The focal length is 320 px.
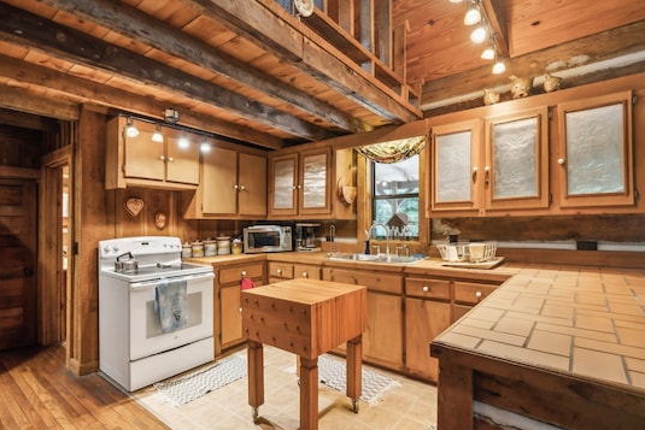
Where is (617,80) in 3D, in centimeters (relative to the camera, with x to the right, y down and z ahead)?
(197, -89, 226)

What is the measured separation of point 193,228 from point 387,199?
2.30 meters

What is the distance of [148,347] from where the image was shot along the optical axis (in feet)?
8.29

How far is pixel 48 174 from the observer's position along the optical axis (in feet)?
11.1

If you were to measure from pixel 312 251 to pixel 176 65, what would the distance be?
8.19 ft

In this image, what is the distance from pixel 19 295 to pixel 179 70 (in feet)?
10.2

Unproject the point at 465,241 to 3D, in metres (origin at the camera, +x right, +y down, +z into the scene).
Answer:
(1.37, 0.26, 3.12)

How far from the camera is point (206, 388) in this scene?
2510mm

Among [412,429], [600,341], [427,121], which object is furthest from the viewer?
[427,121]

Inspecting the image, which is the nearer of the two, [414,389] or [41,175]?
[414,389]

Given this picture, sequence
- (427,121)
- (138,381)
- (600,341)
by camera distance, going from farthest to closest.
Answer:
(427,121), (138,381), (600,341)

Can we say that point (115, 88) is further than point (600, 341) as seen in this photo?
Yes

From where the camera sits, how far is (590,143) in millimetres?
2317

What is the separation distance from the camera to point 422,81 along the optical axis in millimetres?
3394

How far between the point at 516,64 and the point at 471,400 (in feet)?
10.1

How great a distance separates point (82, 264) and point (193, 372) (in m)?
1.40

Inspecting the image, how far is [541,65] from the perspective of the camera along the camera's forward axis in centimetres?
285

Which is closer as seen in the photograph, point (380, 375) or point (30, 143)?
point (380, 375)

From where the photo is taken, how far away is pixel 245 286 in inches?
128

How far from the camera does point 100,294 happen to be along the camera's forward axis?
2790 millimetres

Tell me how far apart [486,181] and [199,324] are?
2.84 m

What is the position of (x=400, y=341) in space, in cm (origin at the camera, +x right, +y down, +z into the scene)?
(68, 112, 277)

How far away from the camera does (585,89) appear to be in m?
2.36
